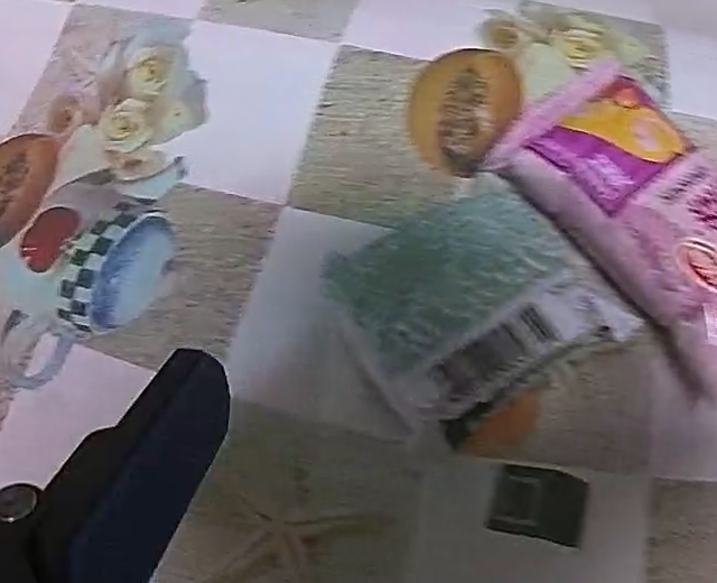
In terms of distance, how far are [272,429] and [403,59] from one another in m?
0.14

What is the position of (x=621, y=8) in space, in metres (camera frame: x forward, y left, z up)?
(0.265, -0.112, 0.122)

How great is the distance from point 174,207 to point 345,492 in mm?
110

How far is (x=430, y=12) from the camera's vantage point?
24.9 centimetres

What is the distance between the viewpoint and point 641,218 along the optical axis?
0.18 meters

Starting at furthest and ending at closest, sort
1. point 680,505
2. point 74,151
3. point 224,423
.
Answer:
point 74,151
point 680,505
point 224,423

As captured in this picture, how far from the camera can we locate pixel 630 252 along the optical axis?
0.584ft

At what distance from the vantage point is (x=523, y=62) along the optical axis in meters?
0.23

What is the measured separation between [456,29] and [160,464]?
0.667 ft

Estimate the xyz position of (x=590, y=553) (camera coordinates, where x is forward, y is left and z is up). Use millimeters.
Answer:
(166, -57, -71)

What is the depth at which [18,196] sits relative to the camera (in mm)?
232

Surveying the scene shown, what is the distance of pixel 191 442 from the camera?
10.5 centimetres

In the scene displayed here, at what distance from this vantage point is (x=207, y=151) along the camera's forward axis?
0.773 ft

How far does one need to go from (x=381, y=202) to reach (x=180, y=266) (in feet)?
0.22

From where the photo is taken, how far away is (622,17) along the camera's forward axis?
0.853 feet

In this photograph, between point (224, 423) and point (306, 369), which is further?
point (306, 369)

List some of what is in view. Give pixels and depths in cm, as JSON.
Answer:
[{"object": "white ledge", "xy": [695, 0], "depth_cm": 25.3}, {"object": "small dark square", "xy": [539, 506], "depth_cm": 17.4}, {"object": "checkered tabletop", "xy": [314, 577], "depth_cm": 16.8}, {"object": "pale green packet", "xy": [473, 315], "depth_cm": 17.4}, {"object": "pink packet", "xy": [658, 213], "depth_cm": 17.4}]

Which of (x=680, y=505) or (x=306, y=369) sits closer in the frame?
(x=680, y=505)
